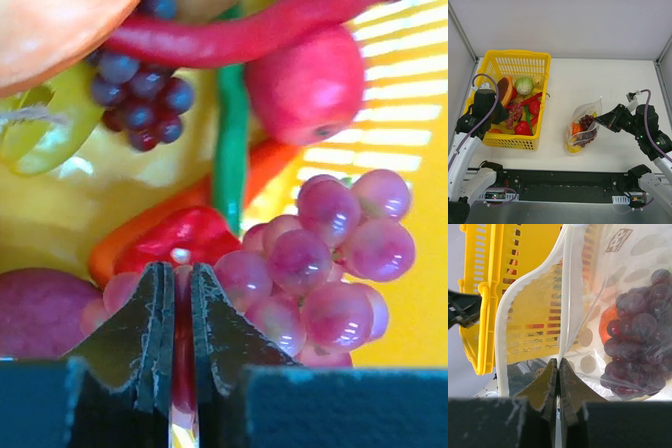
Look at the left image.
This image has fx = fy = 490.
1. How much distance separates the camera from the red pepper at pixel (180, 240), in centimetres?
I'd estimate 26 cm.
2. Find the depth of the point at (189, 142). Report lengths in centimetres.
Roughly 31 cm from the viewpoint.
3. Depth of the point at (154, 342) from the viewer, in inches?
Roughly 3 in.
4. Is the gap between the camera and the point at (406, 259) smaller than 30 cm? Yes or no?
Yes
